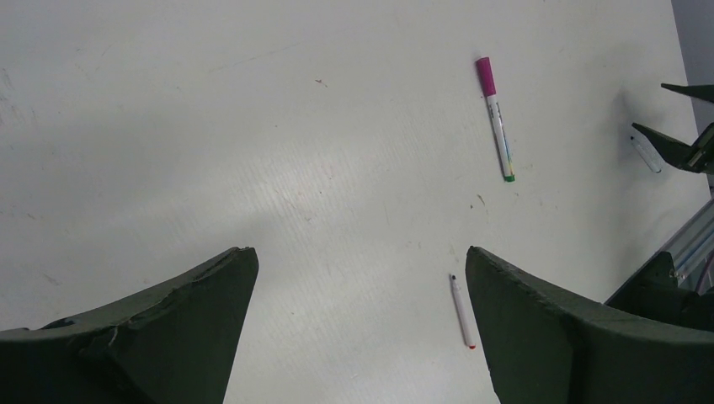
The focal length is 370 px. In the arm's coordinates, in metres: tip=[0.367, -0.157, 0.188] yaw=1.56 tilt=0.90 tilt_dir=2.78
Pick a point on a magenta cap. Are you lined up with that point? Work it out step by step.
Magenta cap: pixel (484, 62)
Where the gripper would land, going straight down: (277, 218)
Gap right in the image ≈ 0.220 m
Gap up in the image ≈ 0.160 m
Image right, in the arm's axes = (cos(yaw), sin(yaw)) = (cos(1.56), sin(1.56)) = (0.011, 1.000)
Image up, in the arm's axes = (-sin(yaw), cos(yaw)) = (-1.000, 0.011)
Move = gap right · image right + gap up · image up = 0.220 · (0.011, 1.000) + 0.160 · (-1.000, 0.011) = (-0.158, 0.222) m
Target = tip + move = (0.367, -0.157) + (-0.158, 0.222) = (0.209, 0.065) m
Length of the move = √((-0.158)² + 0.222²) = 0.272 m
Lined up (within 0.02 m)? 0.272 ≥ 0.02, so no
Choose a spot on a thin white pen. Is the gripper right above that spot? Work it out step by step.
Thin white pen: pixel (455, 284)
Where the gripper would land, going straight down: (277, 218)
Gap right in the image ≈ 0.187 m
Gap up in the image ≈ -0.075 m
Image right, in the arm's axes = (cos(yaw), sin(yaw)) = (cos(1.56), sin(1.56)) = (0.011, 1.000)
Image up, in the arm's axes = (-sin(yaw), cos(yaw)) = (-1.000, 0.011)
Move = gap right · image right + gap up · image up = 0.187 · (0.011, 1.000) + (-0.075) · (-1.000, 0.011) = (0.077, 0.186) m
Target = tip + move = (0.367, -0.157) + (0.077, 0.186) = (0.444, 0.029) m
Length of the move = √(0.077² + 0.186²) = 0.201 m
Lined up (within 0.02 m)? 0.201 ≥ 0.02, so no
